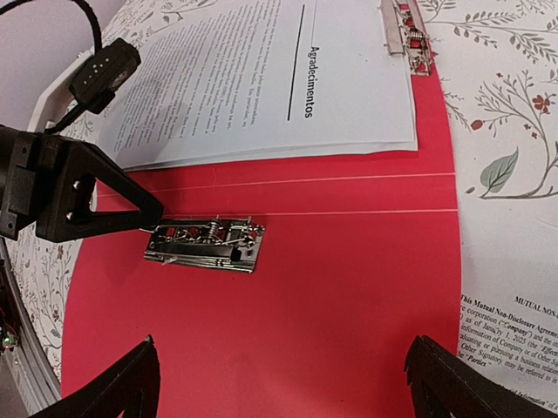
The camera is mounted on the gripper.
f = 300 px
Operator: Camera-to-pixel (146, 281) range, in inches? Number only.
Robot: 8.1
Operator: Give a pixel on a clip, and its distance along the optical axis in inches. (Use missing if it's out of view.)
Robot: (205, 245), 7.4 in
Operator: Find the distance between pixel (77, 253) and the camera. Answer in inches. Number only.
Robot: 10.6
